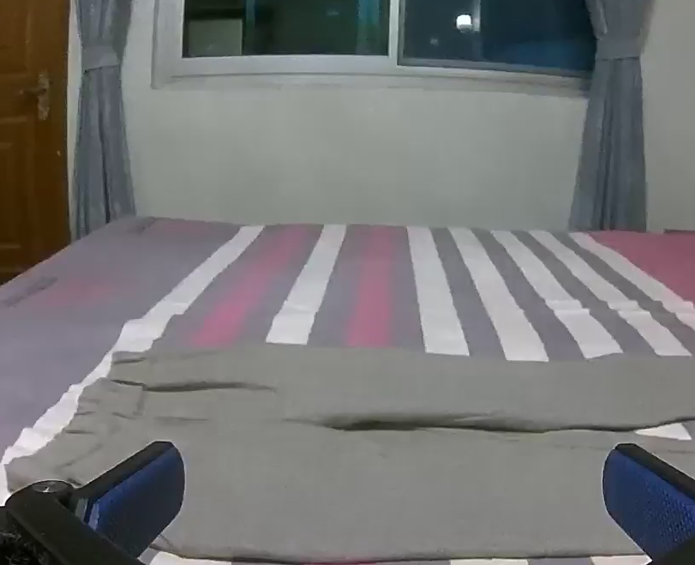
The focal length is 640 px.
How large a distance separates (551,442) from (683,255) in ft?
3.156

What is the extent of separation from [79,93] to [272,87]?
0.655 metres

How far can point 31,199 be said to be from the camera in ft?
6.668

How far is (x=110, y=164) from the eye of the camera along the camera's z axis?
6.429 ft

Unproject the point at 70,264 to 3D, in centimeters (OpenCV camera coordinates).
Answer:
(-53.2, -3.7, 114.1)

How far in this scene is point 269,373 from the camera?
0.682 meters

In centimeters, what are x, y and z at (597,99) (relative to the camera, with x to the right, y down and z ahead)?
(85.3, -63.9, 201.1)

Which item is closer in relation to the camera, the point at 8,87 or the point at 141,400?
the point at 141,400

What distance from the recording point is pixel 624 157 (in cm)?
201.2

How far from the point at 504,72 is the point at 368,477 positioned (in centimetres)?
188.9

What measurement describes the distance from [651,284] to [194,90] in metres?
1.580

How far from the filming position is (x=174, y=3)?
6.439 ft

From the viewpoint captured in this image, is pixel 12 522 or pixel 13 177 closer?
pixel 12 522

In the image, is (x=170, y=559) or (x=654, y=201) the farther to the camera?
(x=654, y=201)

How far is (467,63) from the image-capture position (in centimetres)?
208.4

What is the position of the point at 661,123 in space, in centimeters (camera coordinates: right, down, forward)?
(112.9, -58.5, 206.2)

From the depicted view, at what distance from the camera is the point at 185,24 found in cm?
201.8

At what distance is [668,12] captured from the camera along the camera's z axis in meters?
1.978

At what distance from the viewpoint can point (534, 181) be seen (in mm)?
2137

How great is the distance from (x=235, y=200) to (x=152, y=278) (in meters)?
1.088

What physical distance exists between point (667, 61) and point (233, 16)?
155.4cm

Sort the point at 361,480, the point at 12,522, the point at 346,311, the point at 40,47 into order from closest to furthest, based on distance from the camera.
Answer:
the point at 12,522 < the point at 361,480 < the point at 346,311 < the point at 40,47

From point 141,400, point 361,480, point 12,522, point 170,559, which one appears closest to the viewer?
point 12,522
